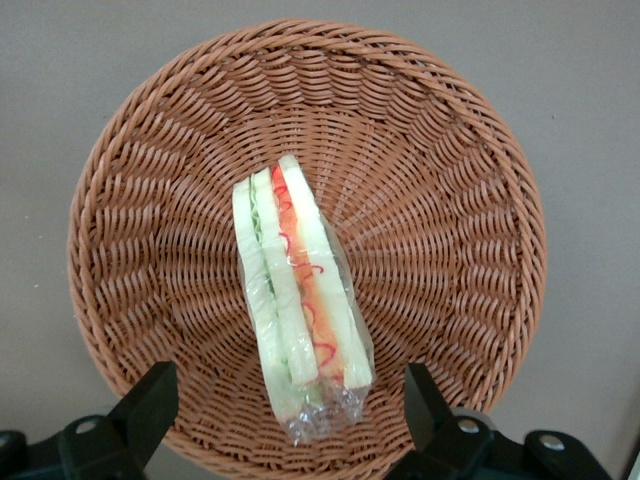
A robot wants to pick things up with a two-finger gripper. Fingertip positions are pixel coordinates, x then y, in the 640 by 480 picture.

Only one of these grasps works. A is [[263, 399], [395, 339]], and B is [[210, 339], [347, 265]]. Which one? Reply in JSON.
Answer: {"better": "A", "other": "slips"}

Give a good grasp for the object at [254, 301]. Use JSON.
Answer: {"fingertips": [[234, 356], [384, 289]]}

